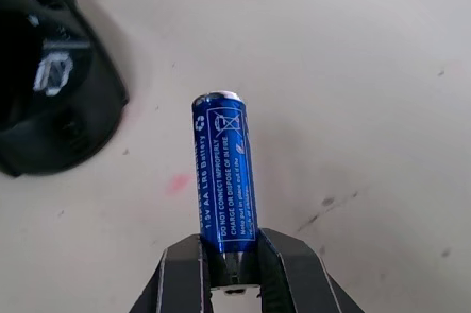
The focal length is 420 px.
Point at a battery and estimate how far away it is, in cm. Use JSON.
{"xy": [228, 214], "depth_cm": 9.5}
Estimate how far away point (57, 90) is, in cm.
13.6
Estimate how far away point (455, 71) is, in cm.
15.1
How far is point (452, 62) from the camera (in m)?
0.152
